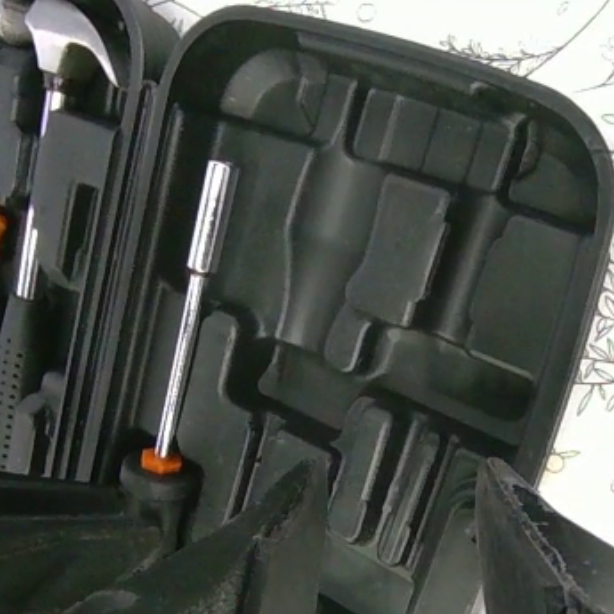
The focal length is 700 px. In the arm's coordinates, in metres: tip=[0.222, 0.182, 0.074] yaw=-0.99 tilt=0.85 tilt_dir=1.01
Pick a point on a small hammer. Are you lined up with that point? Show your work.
Small hammer: pixel (50, 34)
Where the gripper would land if it went straight down: (475, 438)
Offset right in the image ≈ -0.148 m
Offset up in the image ≈ 0.127 m
Image right, in the arm's axes = (cos(yaw), sin(yaw)) = (cos(-0.99), sin(-0.99)) = (0.549, -0.836)
Image up, in the arm's axes = (-sin(yaw), cos(yaw)) = (0.836, 0.549)
Move = offset right × image right + offset up × image up = -0.148 × (0.549, -0.836) + 0.127 × (0.836, 0.549) = (0.025, 0.193) m
Goal = tip + move = (0.222, 0.182) + (0.025, 0.193) = (0.247, 0.375) m
Distance to move = √(0.025² + 0.193²) = 0.195 m
Lined up (within 0.02 m)? 0.195 ≥ 0.02, so no
